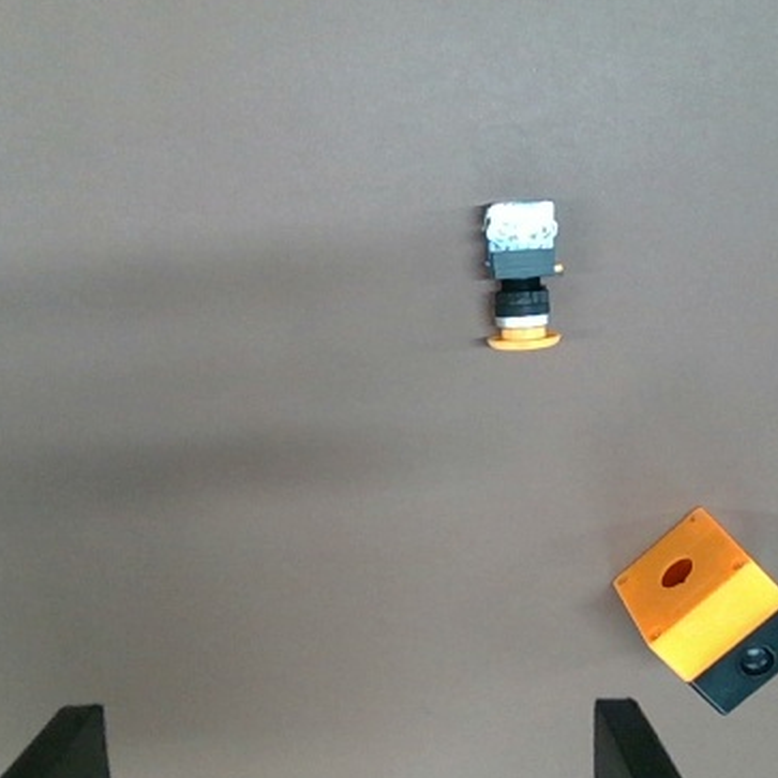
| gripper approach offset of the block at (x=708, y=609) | 25.8 centimeters |
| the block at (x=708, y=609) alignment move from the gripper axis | Right 17.1 centimeters, down 7.2 centimeters |
